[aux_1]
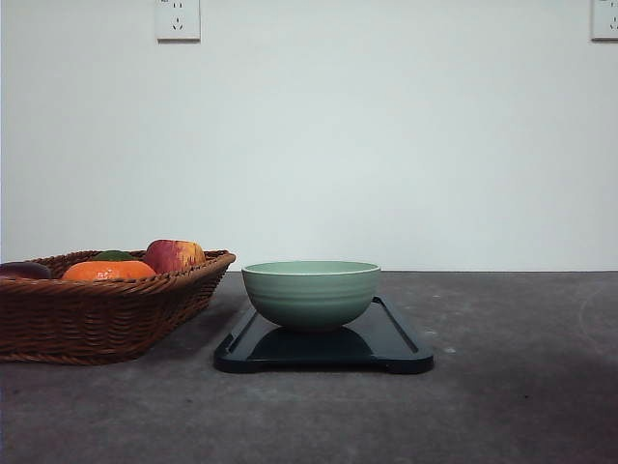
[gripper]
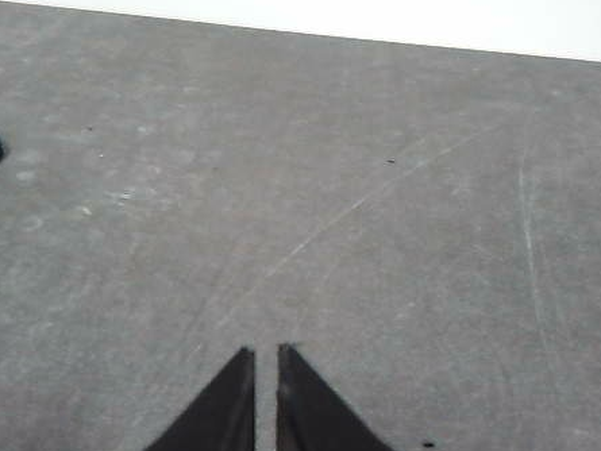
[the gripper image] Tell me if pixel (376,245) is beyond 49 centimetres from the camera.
No.
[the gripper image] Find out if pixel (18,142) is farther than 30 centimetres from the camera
Yes.
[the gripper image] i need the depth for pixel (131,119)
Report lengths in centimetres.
47.2 centimetres.
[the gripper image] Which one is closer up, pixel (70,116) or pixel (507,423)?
Pixel (507,423).
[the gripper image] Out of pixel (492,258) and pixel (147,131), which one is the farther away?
Pixel (147,131).
